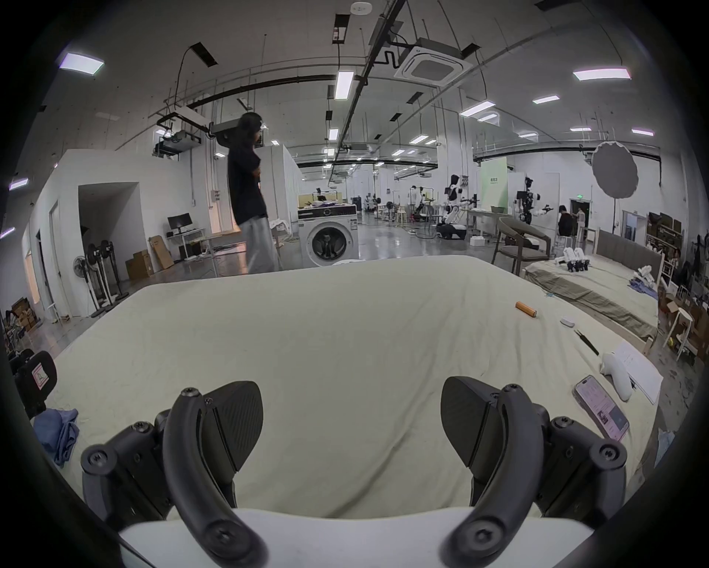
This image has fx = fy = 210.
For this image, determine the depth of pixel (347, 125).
18.9ft
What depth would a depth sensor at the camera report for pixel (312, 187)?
23.8ft
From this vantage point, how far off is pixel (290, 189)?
21.6ft
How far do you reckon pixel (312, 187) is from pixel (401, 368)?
26.4ft
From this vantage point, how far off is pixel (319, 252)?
7.1ft
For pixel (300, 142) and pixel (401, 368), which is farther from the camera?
Pixel (300, 142)
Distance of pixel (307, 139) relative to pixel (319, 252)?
24.8ft
